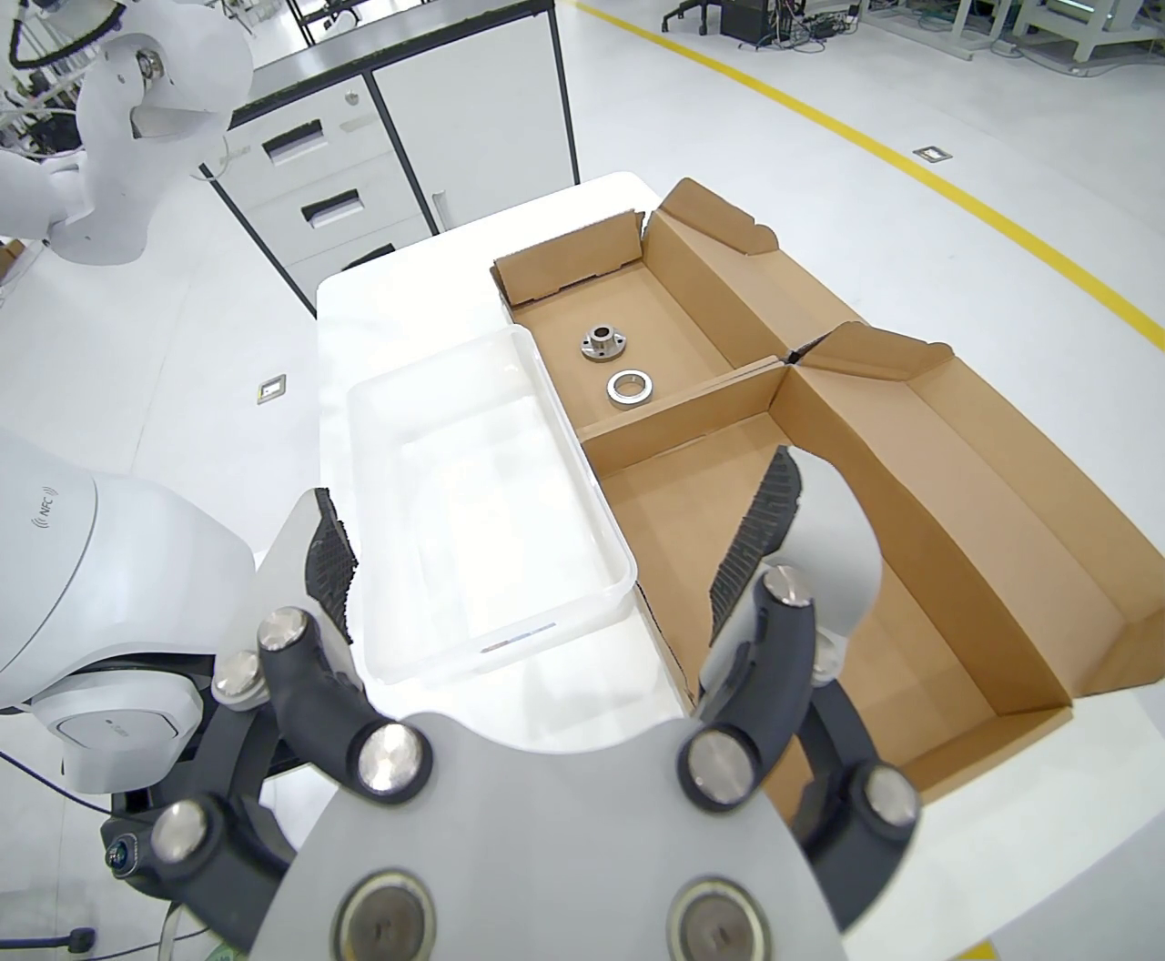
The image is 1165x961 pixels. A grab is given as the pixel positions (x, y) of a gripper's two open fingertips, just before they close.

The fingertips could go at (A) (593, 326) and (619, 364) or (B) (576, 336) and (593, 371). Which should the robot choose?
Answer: A

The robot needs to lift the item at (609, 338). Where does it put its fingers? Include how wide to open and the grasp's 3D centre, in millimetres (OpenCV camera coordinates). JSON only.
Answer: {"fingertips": [[572, 354], [623, 330]], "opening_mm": 71, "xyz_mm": [43, -150, 543]}

